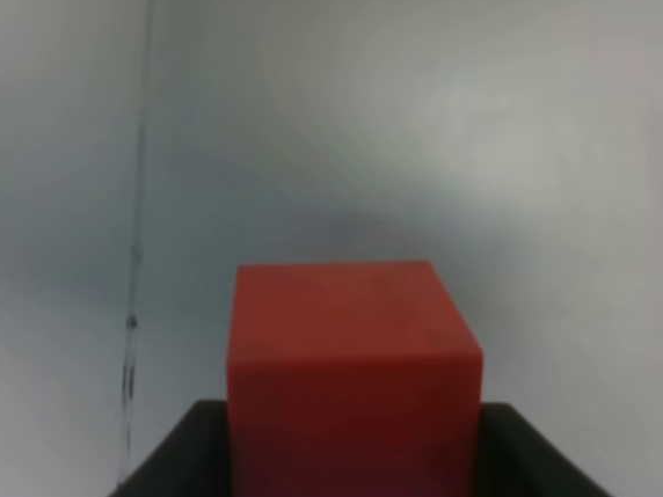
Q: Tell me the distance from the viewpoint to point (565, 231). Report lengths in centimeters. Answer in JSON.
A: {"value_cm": 18.4}
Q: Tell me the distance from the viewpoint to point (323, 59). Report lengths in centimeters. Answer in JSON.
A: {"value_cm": 17.6}
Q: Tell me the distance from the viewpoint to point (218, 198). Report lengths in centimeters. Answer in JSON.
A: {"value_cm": 18.5}
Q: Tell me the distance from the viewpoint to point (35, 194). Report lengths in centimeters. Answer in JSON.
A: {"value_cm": 18.6}
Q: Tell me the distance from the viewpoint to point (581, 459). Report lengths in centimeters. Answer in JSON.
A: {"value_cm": 20.0}
